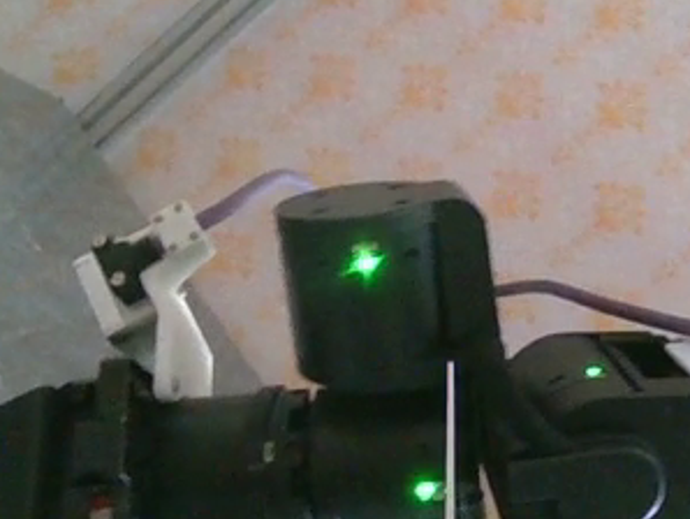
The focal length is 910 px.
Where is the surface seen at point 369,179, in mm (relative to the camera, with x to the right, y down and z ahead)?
(25, -75, 875)

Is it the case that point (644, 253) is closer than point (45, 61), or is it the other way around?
point (644, 253)

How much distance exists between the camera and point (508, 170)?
0.83 metres

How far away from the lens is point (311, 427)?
308 mm

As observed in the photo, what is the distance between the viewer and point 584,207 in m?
0.80

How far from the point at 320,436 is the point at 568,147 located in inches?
22.59

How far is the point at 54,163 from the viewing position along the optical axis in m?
0.80

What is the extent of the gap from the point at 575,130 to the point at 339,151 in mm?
227

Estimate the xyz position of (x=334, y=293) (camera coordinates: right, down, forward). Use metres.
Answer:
(-0.003, 0.011, 0.287)

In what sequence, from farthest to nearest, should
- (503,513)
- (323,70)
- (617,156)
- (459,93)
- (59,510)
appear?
(323,70) > (459,93) > (617,156) > (59,510) > (503,513)

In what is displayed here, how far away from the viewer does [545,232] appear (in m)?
0.81

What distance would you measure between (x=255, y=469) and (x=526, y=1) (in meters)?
0.66

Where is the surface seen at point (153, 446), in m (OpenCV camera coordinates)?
(-0.064, 0.063, 0.315)

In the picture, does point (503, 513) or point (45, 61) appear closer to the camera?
point (503, 513)

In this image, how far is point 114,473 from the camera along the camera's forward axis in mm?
296

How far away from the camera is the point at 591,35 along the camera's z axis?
0.82 m

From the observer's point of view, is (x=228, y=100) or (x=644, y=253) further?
(x=228, y=100)

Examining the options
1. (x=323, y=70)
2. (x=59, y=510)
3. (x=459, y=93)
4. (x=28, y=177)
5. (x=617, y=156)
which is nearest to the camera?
(x=59, y=510)

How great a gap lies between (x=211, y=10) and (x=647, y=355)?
708 mm

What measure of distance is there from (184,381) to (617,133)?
1.884 ft

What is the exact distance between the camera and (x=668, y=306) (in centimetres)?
75.7

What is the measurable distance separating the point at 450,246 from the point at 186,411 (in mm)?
111

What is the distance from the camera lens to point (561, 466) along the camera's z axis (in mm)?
285
